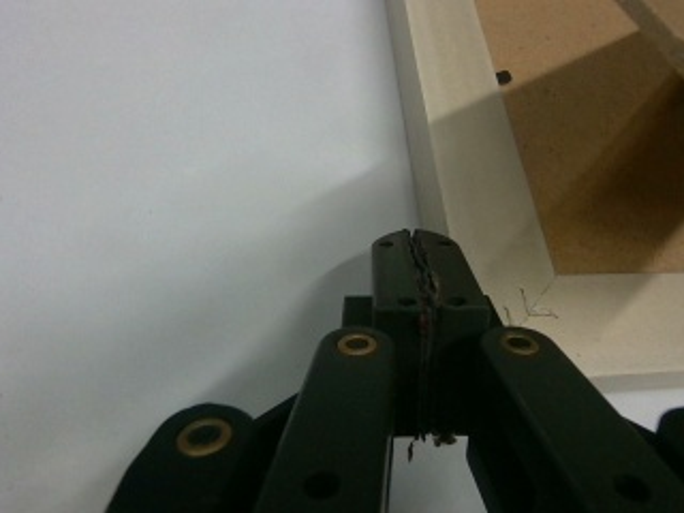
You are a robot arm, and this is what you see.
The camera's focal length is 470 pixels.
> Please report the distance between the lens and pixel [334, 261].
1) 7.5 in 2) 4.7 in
2
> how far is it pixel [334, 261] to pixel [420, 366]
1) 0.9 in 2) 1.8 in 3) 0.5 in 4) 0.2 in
2
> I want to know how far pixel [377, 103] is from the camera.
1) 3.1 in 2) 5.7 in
2
